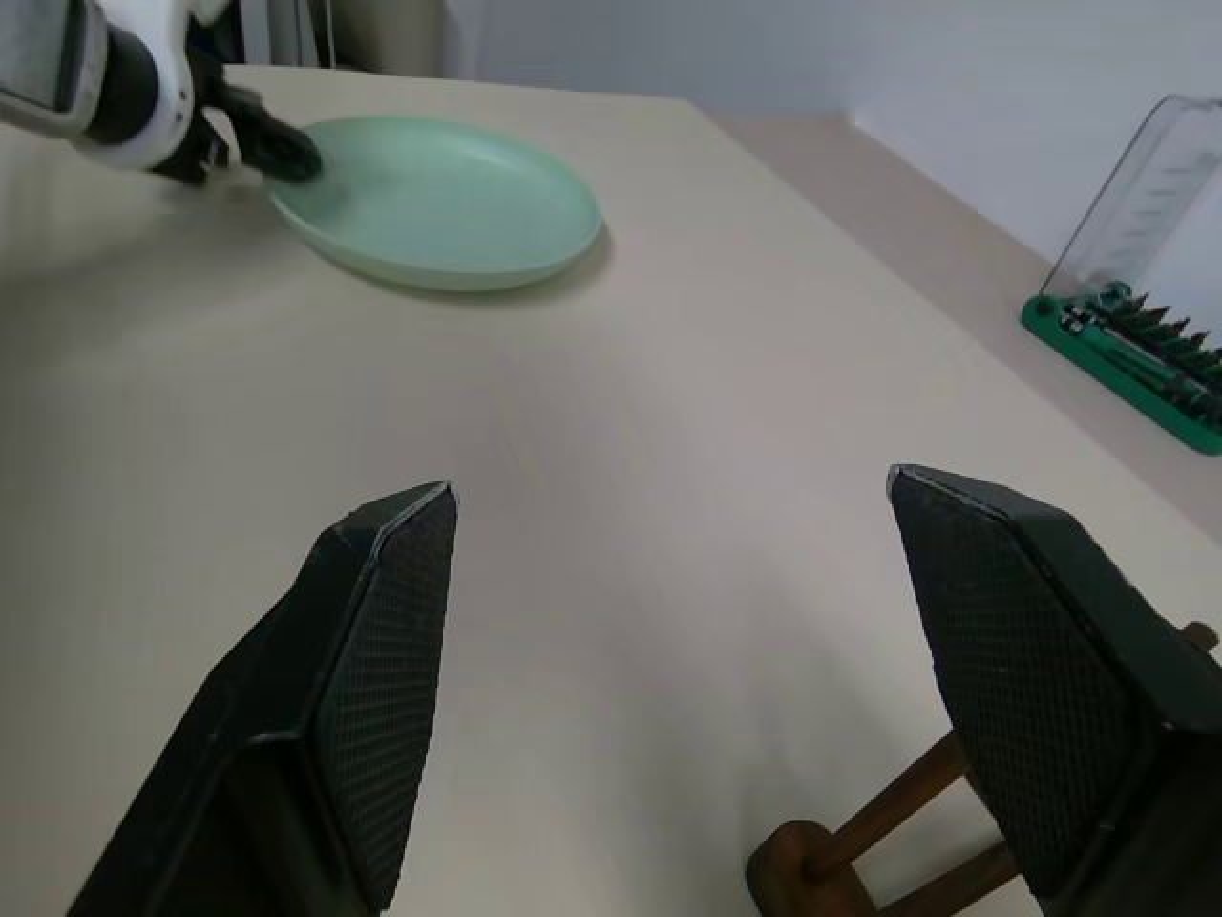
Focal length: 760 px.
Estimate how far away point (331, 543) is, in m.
0.075
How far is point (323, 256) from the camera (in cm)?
40.0
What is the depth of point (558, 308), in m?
0.420
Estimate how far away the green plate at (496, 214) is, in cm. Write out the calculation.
Real size ~ 17.3 cm
Edges: (307, 183), (599, 232)
Size in pixels = sqrt((599 - 307)**2 + (232 - 183)**2) = 296 px
Distance = focal length * real size / size in pixels = 760 * 17.3 / 296 = 44.4 cm
